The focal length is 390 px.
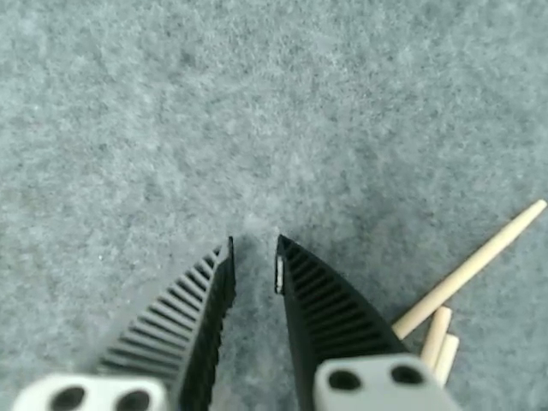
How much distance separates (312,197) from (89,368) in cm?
9.7

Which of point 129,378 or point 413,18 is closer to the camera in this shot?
point 129,378

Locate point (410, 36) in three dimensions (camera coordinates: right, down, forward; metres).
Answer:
(0.058, -0.067, 0.158)

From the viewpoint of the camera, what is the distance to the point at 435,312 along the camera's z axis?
0.502 feet

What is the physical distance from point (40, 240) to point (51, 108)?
46 mm

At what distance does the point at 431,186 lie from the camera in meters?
0.159

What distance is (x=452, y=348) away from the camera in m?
0.150

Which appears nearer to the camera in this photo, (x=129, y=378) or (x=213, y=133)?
(x=129, y=378)

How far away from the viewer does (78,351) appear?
0.447 ft

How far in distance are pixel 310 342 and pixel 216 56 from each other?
11.0 centimetres

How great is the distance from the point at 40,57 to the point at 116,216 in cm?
6.2

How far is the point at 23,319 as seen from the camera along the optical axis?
13.5 centimetres

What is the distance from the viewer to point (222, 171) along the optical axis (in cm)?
14.6

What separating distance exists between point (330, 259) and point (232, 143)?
0.059m

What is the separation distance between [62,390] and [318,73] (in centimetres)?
13.1

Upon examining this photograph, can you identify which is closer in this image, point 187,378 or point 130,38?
point 187,378

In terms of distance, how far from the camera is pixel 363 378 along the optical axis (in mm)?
66

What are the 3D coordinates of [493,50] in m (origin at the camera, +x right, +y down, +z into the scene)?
(0.094, -0.063, 0.163)

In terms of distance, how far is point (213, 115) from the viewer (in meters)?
0.146

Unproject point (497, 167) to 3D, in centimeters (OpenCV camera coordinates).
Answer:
(9.6, -1.4, 16.3)

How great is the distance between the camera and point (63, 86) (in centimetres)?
13.8
